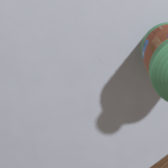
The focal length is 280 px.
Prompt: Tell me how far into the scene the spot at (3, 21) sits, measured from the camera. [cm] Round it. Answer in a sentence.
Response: The spot at (3, 21) has a depth from the camera of 33 cm.

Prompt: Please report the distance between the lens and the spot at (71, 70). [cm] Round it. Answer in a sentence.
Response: The spot at (71, 70) sits 34 cm from the camera.

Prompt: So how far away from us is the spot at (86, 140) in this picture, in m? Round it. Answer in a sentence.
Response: From where the picture was taken, the spot at (86, 140) is about 0.38 m away.

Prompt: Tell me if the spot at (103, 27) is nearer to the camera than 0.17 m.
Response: no

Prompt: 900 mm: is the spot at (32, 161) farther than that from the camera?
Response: no

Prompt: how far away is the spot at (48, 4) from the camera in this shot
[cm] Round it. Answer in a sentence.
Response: The spot at (48, 4) sits 32 cm from the camera.

